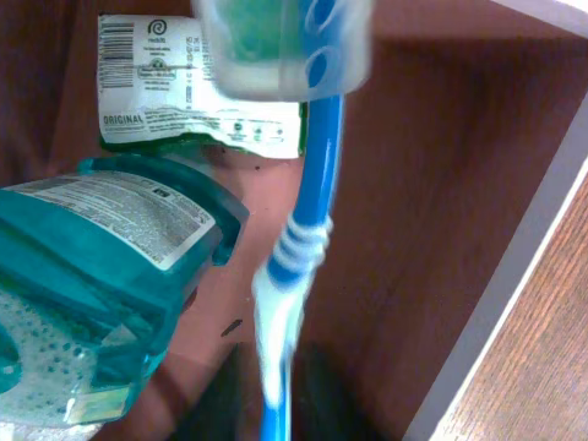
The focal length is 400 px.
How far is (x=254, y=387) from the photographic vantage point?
8.81 inches

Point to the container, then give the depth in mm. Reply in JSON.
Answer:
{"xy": [523, 256], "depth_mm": 102}

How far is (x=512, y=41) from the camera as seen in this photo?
4.67 inches

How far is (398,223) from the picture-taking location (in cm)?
19.4

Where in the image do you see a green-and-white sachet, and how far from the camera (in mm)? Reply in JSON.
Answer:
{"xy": [197, 80], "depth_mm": 153}

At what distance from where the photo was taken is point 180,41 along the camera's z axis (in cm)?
14.3

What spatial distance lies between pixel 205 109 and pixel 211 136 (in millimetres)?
12

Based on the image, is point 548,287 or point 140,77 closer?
point 140,77

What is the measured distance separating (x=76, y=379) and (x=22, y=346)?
12 mm

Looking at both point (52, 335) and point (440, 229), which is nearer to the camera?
point (52, 335)

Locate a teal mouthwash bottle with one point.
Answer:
(70, 282)

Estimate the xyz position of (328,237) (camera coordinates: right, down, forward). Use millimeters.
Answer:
(17, 8, 199)

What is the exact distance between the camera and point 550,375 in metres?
0.21

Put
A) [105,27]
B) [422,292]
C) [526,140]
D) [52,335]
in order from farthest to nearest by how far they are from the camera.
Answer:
[422,292] > [105,27] > [526,140] > [52,335]

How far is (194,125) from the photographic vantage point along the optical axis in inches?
6.48

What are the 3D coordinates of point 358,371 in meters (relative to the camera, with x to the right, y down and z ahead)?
(0.034, 0.079, 0.210)

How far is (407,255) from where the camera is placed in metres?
0.20

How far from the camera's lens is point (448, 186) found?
0.19 metres

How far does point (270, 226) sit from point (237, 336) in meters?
0.07

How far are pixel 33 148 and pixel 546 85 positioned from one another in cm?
21.0

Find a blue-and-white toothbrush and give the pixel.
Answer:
[297, 265]
